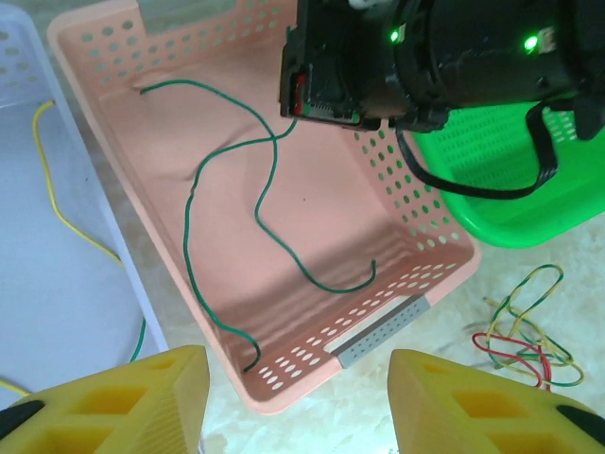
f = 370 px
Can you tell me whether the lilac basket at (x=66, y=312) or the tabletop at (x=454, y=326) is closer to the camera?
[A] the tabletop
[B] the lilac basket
[B] the lilac basket

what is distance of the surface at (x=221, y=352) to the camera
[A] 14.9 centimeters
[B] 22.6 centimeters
[B] 22.6 centimeters

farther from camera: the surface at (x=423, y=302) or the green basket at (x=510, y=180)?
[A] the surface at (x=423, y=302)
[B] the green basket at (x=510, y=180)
[B] the green basket at (x=510, y=180)

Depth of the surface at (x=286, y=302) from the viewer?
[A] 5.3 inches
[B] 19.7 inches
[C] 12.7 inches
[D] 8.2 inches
[C] 12.7 inches

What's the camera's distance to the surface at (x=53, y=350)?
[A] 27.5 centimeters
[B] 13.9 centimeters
[A] 27.5 centimeters

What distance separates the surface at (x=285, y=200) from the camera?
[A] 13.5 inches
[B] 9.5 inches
[A] 13.5 inches

